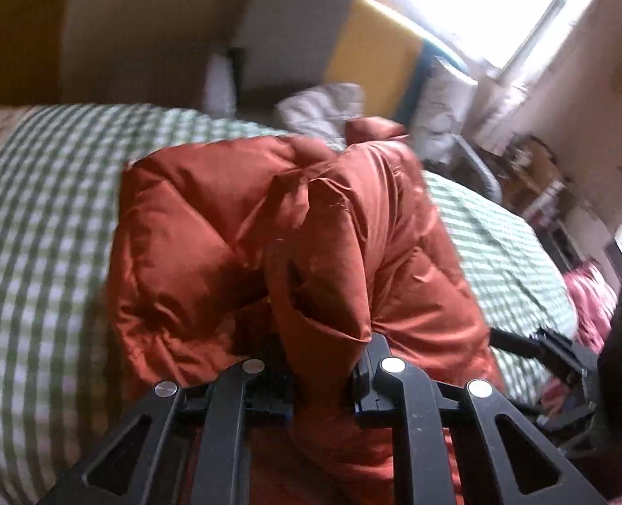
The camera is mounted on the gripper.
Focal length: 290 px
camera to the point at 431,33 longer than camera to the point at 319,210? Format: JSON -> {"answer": true}
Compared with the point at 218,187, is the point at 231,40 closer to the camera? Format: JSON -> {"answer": false}
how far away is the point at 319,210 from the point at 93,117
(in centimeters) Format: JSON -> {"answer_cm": 43.9}
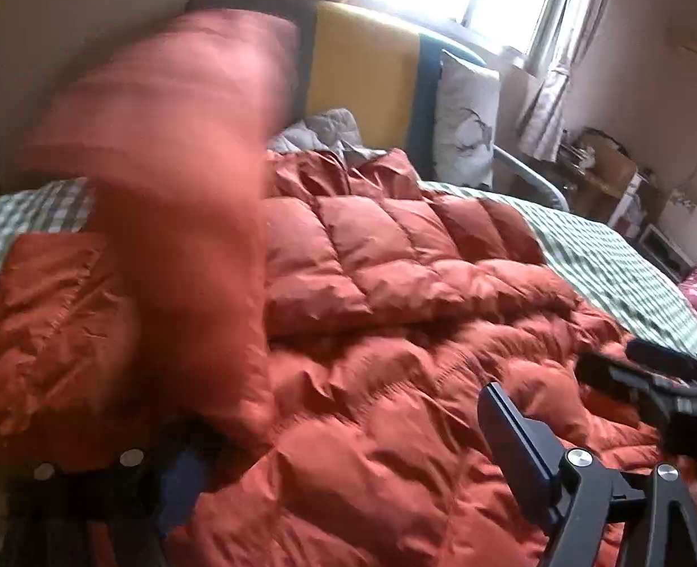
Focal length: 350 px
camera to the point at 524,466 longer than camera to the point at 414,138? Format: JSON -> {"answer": false}
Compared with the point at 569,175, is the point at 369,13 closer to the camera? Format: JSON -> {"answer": true}
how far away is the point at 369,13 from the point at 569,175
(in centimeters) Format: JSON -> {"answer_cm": 148.7}
